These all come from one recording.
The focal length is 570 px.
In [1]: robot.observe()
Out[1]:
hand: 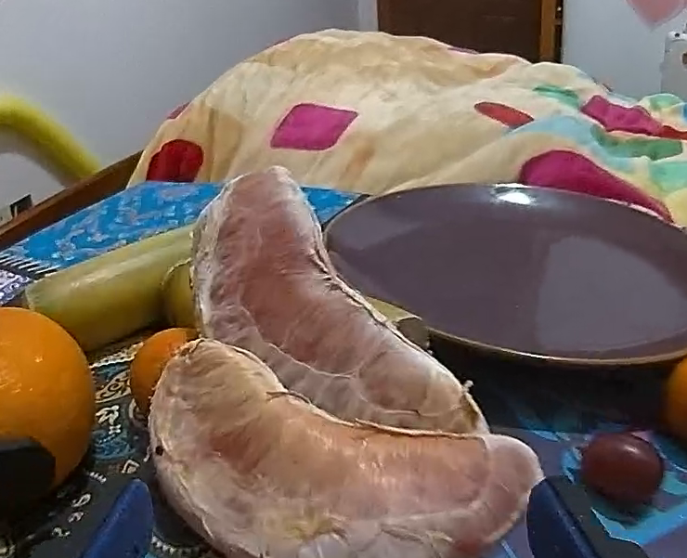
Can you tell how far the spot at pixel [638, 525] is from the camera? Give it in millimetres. About 137 millimeters.
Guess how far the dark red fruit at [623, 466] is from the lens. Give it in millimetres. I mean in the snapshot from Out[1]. The dark red fruit at [623, 466] sits about 142 millimeters away.
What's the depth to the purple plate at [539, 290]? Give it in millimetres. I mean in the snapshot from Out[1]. It's 248 millimeters away.
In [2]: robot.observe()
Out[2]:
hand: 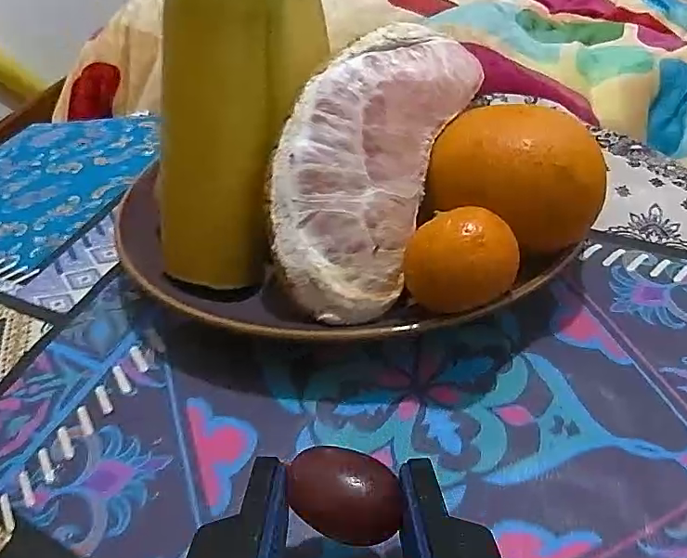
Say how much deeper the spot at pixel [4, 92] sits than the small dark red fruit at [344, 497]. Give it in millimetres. Approximately 1123 millimeters.
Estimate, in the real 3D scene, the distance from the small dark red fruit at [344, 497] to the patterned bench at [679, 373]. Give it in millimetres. 125 millimeters
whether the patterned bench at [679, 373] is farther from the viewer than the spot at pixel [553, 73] Nope
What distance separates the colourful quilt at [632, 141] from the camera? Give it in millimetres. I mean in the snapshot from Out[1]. Somewhere near 653 millimeters.
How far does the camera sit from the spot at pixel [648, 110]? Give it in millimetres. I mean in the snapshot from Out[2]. The spot at pixel [648, 110] sits about 431 millimeters away.
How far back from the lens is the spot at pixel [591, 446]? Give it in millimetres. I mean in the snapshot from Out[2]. Looks like 149 millimeters.
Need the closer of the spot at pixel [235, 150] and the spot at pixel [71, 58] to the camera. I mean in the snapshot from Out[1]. The spot at pixel [235, 150] is nearer the lens.
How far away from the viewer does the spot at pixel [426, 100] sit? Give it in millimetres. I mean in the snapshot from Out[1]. 677 millimeters from the camera.
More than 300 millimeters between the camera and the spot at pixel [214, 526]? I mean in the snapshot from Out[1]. Nope
